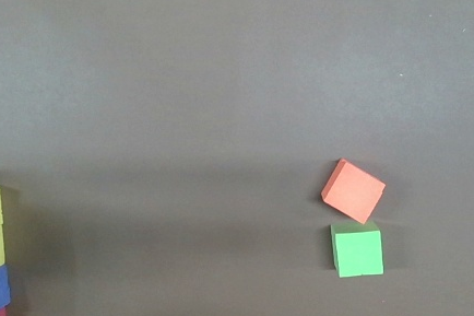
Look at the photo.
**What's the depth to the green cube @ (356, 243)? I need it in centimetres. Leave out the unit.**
54.9

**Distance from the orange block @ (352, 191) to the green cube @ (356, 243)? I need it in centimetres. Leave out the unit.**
6.8

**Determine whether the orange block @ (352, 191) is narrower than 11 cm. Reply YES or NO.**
YES.

